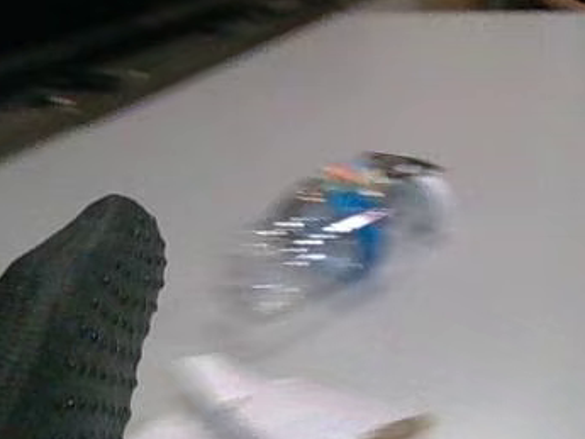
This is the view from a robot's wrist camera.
For this photo, is the surface at 14,360 or the surface at 290,416 closer to the camera? Return JSON.
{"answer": "surface at 14,360"}
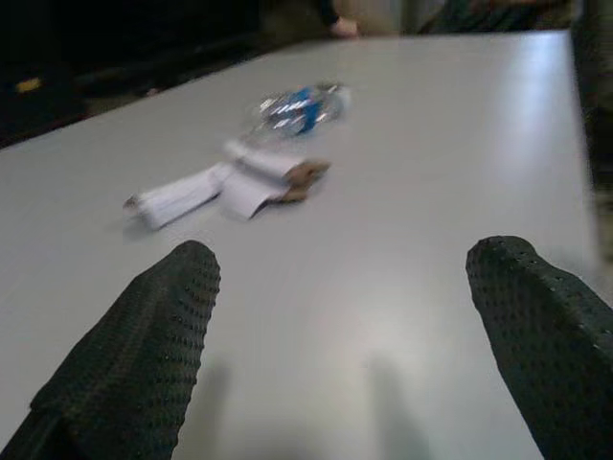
For this photo, is the surface at 248,394 or the crumpled paper seen at 230,185 closer to the camera? Return JSON.
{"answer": "surface at 248,394"}
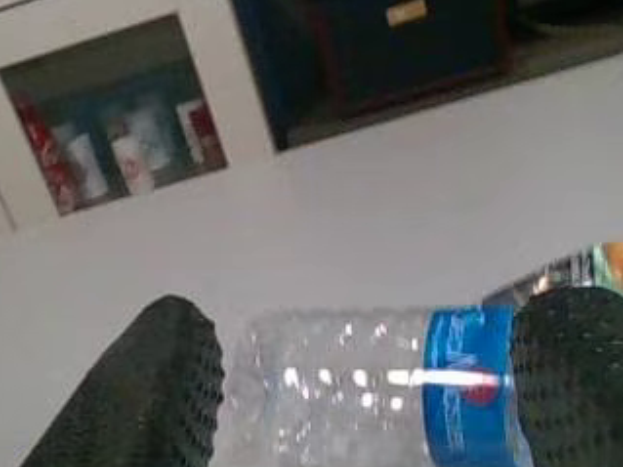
For this photo, is the surface at 538,454 or the surface at 219,161 closer to the camera? Return JSON.
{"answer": "surface at 538,454"}
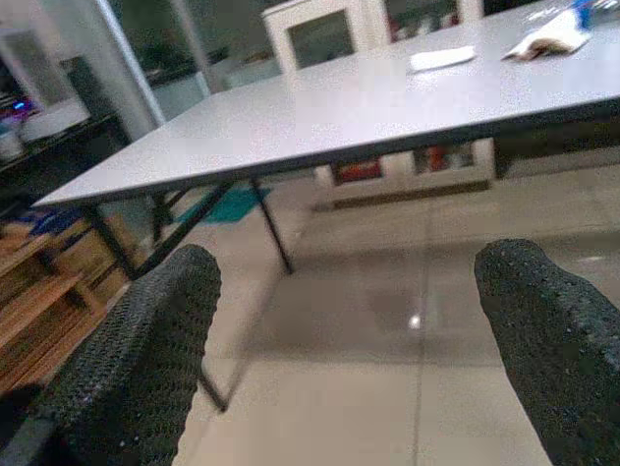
For this photo, is the surface at 531,333 or the scrap seen at 441,59 closer to the camera? Return JSON.
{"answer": "surface at 531,333"}
